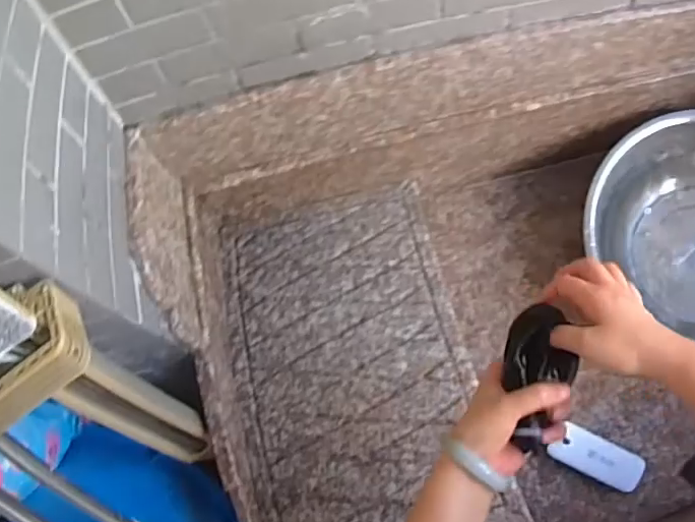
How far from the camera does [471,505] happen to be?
45.6cm

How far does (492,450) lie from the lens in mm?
470

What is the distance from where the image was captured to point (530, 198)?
902 millimetres

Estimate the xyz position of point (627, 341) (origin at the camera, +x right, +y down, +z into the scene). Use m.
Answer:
(0.204, 0.064, 0.431)

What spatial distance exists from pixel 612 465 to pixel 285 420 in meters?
0.417

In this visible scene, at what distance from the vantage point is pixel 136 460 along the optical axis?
30.55 inches

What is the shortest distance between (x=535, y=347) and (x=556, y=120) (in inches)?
16.91

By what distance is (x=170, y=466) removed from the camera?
2.621 ft

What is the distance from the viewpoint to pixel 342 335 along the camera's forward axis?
77.5cm

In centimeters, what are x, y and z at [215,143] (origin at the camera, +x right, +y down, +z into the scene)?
(-16.1, -12.8, 71.7)

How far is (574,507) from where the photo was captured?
755mm

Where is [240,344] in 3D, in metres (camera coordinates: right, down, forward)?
(-0.144, 0.107, 0.803)

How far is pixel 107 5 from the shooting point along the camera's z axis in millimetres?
506

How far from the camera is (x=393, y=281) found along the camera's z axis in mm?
801
